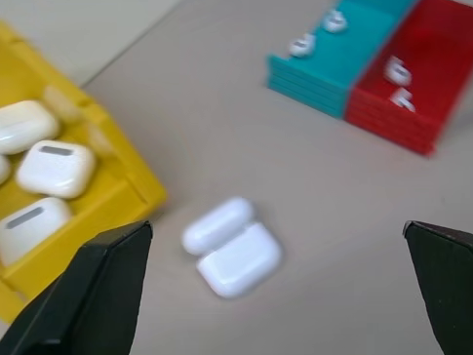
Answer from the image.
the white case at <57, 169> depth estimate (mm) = 247
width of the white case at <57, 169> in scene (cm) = 4.6
